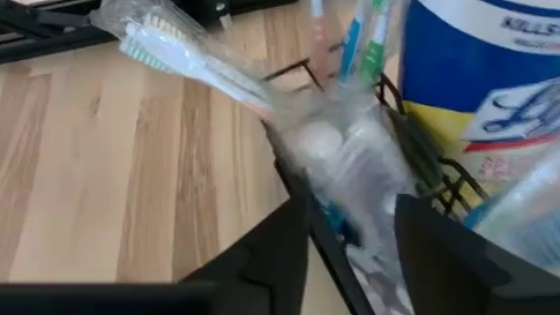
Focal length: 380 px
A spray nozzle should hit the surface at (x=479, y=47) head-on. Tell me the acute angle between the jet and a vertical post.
88 deg
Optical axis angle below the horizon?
58 deg
